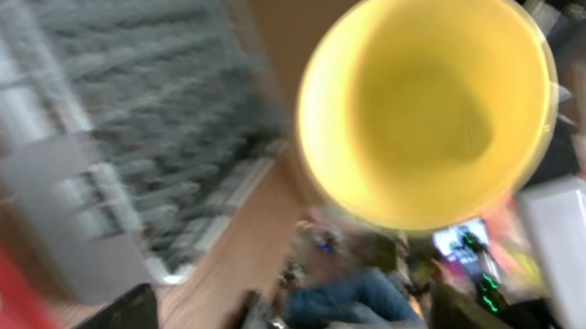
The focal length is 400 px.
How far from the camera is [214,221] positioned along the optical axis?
454mm

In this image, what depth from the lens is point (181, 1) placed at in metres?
0.543

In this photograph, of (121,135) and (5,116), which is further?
(121,135)

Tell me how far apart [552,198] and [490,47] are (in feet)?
0.780

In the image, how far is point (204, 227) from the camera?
0.435 meters

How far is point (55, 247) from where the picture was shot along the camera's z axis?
360 mm

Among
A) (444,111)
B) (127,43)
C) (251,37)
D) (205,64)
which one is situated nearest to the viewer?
(444,111)

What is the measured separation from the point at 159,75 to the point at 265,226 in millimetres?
400

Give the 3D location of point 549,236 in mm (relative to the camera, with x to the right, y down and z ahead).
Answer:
(217, 61, 333)

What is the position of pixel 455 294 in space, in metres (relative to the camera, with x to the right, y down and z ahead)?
(0.035, 0.028, 0.085)

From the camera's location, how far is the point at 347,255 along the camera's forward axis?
239.7 centimetres

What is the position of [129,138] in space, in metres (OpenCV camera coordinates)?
(-0.160, -0.026, 0.392)

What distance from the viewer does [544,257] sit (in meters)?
0.343

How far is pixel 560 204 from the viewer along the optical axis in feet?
1.049

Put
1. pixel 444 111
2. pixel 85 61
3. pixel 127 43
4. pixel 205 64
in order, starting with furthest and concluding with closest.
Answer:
pixel 205 64
pixel 127 43
pixel 85 61
pixel 444 111

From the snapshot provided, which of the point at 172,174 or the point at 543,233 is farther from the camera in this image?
the point at 172,174

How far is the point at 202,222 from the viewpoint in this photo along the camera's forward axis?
0.437m

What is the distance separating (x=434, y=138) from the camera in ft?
0.540

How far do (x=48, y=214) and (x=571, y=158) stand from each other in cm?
43.0

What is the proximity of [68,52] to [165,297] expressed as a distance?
29.6 centimetres

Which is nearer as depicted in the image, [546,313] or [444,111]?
[444,111]

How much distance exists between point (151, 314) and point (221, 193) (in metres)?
0.408

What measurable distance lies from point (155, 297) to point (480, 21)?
0.435 ft
